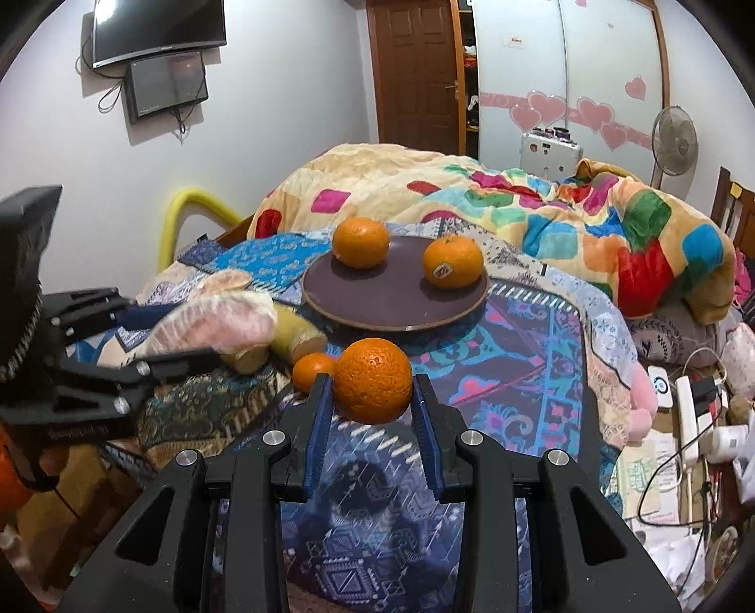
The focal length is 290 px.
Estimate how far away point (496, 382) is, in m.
0.205
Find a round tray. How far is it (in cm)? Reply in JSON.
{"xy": [392, 302], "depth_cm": 28.9}
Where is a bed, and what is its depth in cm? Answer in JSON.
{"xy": [519, 377], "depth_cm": 20.4}
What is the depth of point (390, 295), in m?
0.298
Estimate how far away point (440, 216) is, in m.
0.496
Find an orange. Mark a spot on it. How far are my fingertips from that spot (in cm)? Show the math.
Where the fingertips would meet: pixel (371, 393), depth ≈ 12.9 cm
Orange: pixel (374, 381), depth ≈ 10.8 cm
Forward = object depth − fingertip depth = 10.8 − 12.9 = -2.1 cm
Right of the fingertips ≈ 0.1 cm
Down from the fingertips ≈ -1.1 cm
Distance = √(forward² + right² + down²) = √((-2.1)² + 0.1² + (-1.1)²) = 2.4 cm
